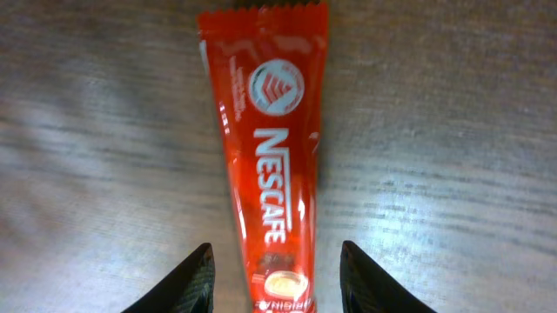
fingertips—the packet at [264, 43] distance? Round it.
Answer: about 7cm
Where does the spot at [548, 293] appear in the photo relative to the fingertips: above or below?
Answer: below
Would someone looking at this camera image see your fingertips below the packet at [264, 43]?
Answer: yes
